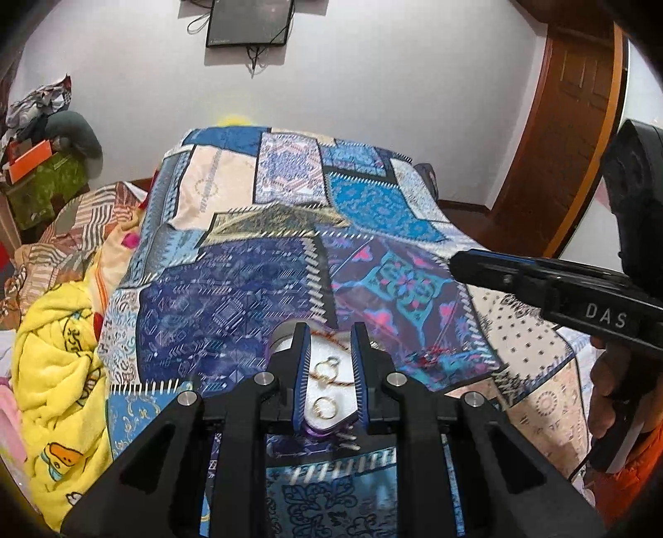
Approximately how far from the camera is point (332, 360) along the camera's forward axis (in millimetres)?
200

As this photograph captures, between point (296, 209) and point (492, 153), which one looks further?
point (492, 153)

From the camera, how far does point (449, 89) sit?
1215 millimetres

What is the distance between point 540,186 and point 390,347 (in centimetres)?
201.1

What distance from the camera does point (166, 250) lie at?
29.5 cm

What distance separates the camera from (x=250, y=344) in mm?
213

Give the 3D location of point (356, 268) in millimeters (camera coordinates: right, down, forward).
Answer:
(28, 2, 295)

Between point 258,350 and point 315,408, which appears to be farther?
point 258,350

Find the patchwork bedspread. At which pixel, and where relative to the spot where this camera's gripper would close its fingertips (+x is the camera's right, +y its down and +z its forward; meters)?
(232, 298), offset (-0.100, -0.003, 0.109)

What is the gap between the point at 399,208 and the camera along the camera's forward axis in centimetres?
62.4

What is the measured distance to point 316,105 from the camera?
3.896 ft

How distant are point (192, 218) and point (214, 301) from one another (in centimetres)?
24.7

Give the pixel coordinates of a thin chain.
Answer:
[331,381]

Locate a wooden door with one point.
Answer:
[560,145]

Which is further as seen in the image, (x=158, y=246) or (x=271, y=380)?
(x=158, y=246)

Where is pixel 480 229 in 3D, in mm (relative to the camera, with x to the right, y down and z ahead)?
(1211, -305, 1817)

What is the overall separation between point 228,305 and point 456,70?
5.945 ft

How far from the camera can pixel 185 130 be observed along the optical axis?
42.13 inches

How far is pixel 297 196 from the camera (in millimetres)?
542

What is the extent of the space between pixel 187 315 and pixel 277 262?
0.11 meters

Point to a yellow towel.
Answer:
(54, 373)
